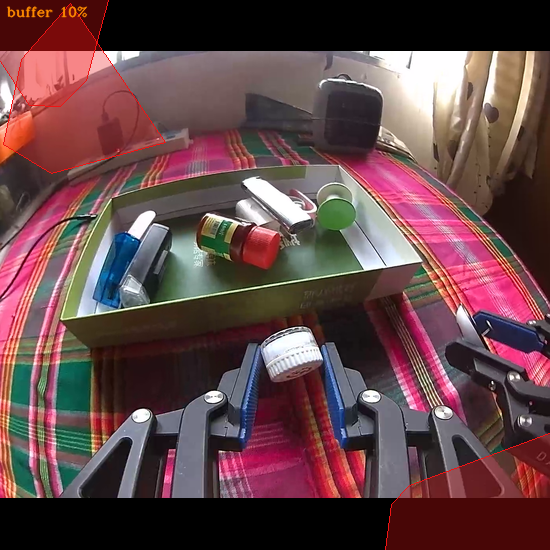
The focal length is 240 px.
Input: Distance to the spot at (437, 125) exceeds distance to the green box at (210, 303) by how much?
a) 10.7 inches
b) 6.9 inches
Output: a) 10.7 inches
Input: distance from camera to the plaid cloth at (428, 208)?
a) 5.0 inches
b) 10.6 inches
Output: b) 10.6 inches
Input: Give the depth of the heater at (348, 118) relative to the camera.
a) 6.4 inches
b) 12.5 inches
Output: b) 12.5 inches
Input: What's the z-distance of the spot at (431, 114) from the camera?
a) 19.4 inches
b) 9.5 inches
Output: a) 19.4 inches
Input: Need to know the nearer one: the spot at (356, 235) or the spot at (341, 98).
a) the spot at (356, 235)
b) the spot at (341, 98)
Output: a) the spot at (356, 235)
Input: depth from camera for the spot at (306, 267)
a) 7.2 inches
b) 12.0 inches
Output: a) 7.2 inches
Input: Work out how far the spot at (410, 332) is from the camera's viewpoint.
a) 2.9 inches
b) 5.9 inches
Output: b) 5.9 inches
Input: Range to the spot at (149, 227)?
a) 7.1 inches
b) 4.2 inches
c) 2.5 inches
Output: a) 7.1 inches
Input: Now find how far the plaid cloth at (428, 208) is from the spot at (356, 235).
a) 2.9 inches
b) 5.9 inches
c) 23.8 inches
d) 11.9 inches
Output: b) 5.9 inches
